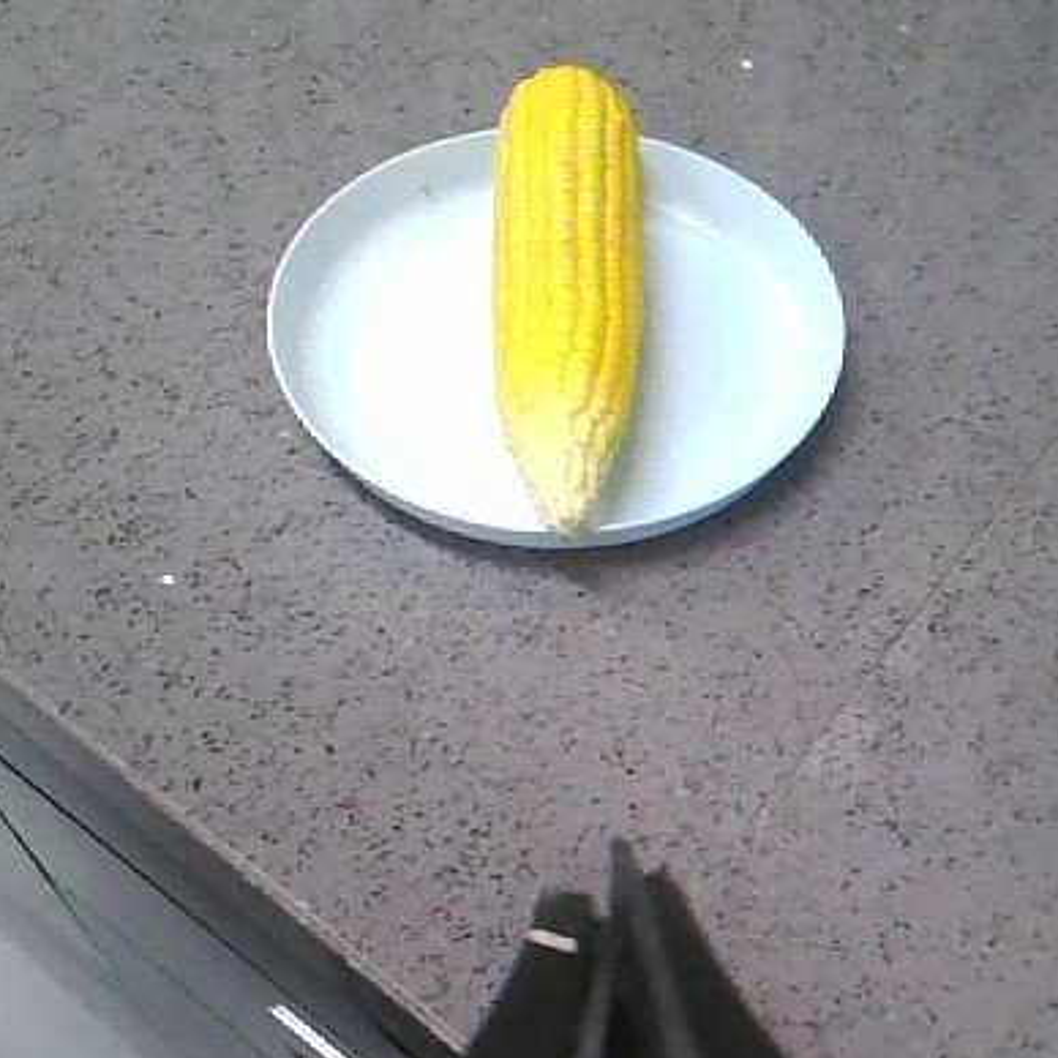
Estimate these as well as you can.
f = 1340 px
Planning a pinch grasp on the corn: how wide is it?
A. 1.4 cm
B. 2.5 cm
C. 0.8 cm
D. 4.4 cm
D
Let me know the depth of the plate.
A. 77.1 cm
B. 26.4 cm
C. 15.5 cm
D. 45.1 cm
D
What's the range from the camera to the corn?
A. 78.1 cm
B. 19.6 cm
C. 39.2 cm
C
